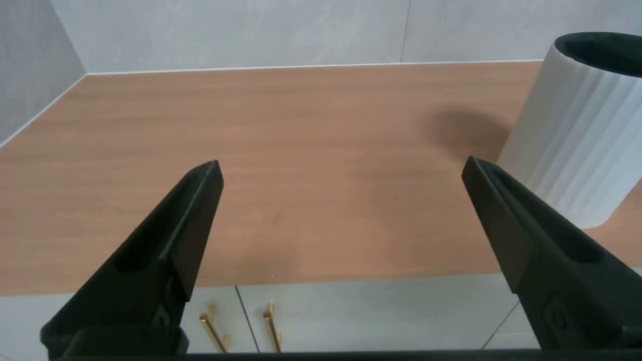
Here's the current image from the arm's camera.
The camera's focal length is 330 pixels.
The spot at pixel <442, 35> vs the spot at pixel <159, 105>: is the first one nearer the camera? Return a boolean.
False

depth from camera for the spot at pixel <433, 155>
Looks like 0.532 m.

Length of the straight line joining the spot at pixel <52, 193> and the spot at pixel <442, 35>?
Approximately 0.837 m.

